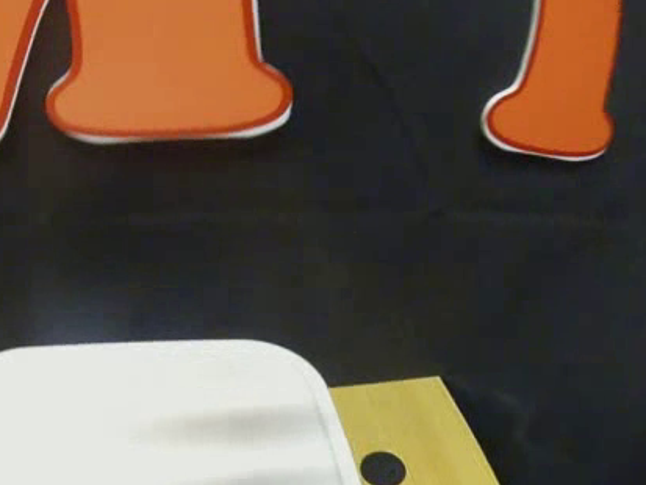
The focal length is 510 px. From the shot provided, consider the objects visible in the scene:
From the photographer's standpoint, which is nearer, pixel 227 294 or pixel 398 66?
pixel 398 66

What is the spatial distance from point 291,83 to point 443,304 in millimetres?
306

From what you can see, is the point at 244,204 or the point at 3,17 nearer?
the point at 3,17

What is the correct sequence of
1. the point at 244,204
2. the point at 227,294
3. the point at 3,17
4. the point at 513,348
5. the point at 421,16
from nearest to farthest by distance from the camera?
the point at 3,17 < the point at 421,16 < the point at 244,204 < the point at 227,294 < the point at 513,348

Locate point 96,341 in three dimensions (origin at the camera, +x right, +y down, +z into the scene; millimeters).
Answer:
(-197, 98, 400)

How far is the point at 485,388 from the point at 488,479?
0.515 ft

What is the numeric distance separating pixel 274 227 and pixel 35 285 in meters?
0.192

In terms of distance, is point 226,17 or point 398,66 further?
point 398,66

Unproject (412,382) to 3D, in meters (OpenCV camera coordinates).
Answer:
(0.127, 0.196, 0.640)

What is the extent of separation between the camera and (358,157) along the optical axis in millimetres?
354

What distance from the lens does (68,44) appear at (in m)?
0.235

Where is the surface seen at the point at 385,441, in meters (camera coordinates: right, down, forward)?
(0.087, 0.248, 0.544)

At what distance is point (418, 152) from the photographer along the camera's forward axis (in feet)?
1.201

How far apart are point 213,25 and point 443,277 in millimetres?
324

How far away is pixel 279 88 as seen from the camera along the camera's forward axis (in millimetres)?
298

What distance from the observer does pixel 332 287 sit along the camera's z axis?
0.445 metres

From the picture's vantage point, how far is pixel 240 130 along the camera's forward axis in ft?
1.012

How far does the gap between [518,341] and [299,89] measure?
1.475 ft

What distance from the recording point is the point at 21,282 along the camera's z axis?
33.3cm

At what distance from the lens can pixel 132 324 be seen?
40.1 centimetres

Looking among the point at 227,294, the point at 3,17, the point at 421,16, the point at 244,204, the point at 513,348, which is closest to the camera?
the point at 3,17

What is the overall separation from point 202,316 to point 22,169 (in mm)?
213

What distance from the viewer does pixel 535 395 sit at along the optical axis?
2.069 feet
